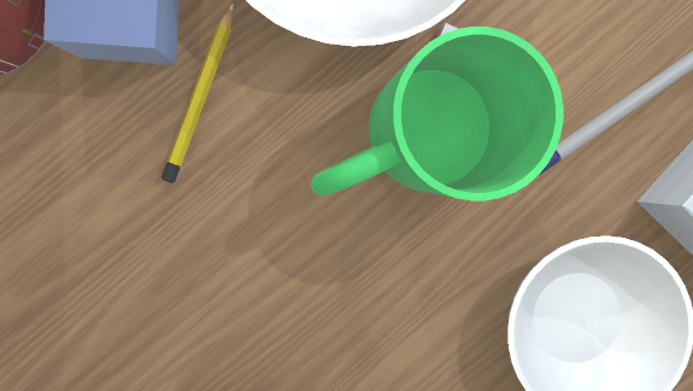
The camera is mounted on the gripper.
I'd like to know the distance between the mug at (460, 120) and the pen at (639, 97).
A. 9.4 cm B. 6.3 cm

A.

What is the distance between the camera and the point at (43, 359)?
A. 30.3 cm B. 16.9 cm

A.

I need to know: is the point at (272, 246) over 20 cm from the camera?
A. No B. Yes

B.

Say the depth of the pen at (639, 97).
A. 15.5 cm B. 31.0 cm

B.

What distance is the point at (104, 339) from the camera at?
A. 15.9 cm B. 30.5 cm C. 58.3 cm

B.

Say how far the bowl at (600, 328) is from the point at (272, 246).
A. 31.4 cm B. 54.8 cm C. 18.0 cm D. 95.6 cm

C.

Is the pencil at (198, 98) set back farther from the camera than the point at (7, 18)?
A. Yes B. No

A.

How far does the camera sit from the bowl at (600, 328)?
A. 31.9 cm B. 49.6 cm

A.

